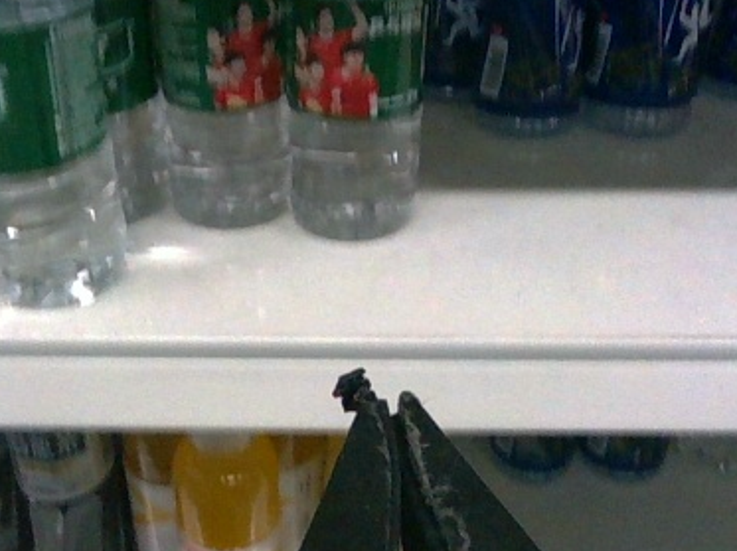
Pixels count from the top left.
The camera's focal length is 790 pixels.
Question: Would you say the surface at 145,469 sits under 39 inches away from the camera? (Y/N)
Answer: Y

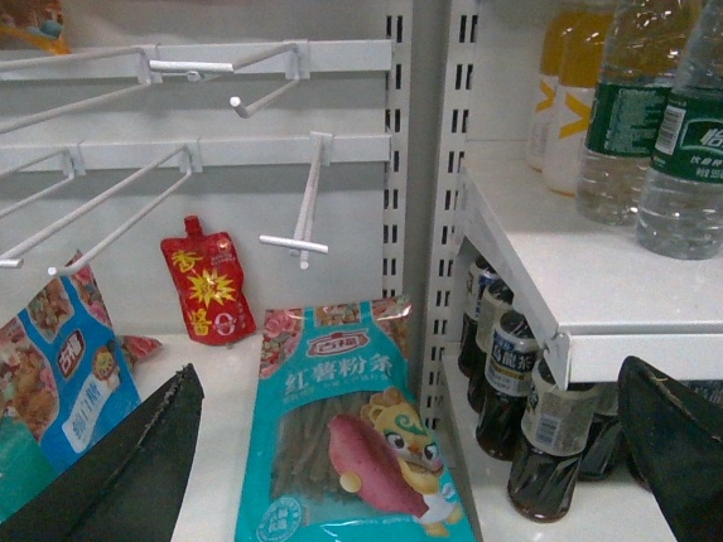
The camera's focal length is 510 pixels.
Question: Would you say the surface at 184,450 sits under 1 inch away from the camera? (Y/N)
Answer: N

